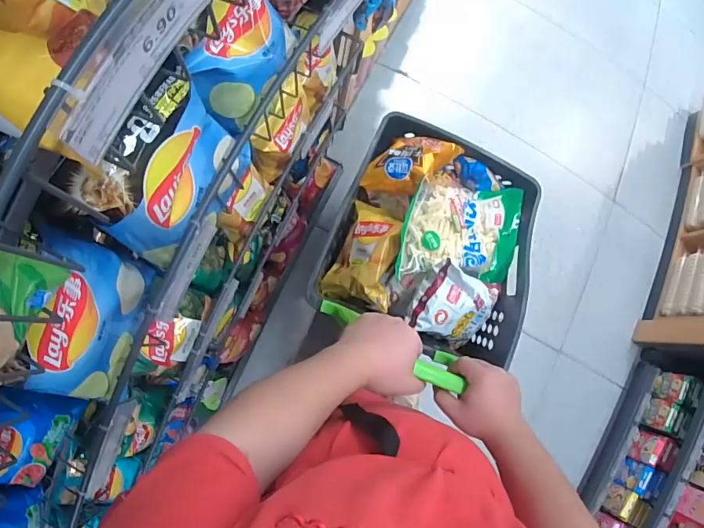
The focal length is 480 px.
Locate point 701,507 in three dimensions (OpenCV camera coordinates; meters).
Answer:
(0.943, 0.617, 0.917)

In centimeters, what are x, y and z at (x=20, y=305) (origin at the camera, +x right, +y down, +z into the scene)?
(-16.4, 1.5, 19.8)

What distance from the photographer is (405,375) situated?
21.86 inches

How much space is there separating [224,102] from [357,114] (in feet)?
3.529

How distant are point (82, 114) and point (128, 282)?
0.269m

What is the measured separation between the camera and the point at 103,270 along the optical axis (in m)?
0.369

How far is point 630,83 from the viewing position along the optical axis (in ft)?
5.387

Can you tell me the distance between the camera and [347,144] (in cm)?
142.7

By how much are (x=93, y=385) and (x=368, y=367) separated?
29.0 cm

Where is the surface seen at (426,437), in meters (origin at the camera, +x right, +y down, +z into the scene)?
(0.072, 0.168, 0.444)

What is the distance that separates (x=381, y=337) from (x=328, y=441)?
137mm

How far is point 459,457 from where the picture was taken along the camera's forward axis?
1.424ft

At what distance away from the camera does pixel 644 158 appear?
1.613 m

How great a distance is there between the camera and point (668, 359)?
133.5 centimetres

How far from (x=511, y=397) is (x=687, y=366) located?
43.49 inches

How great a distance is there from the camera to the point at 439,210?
904 mm

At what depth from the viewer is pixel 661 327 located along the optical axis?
1360mm
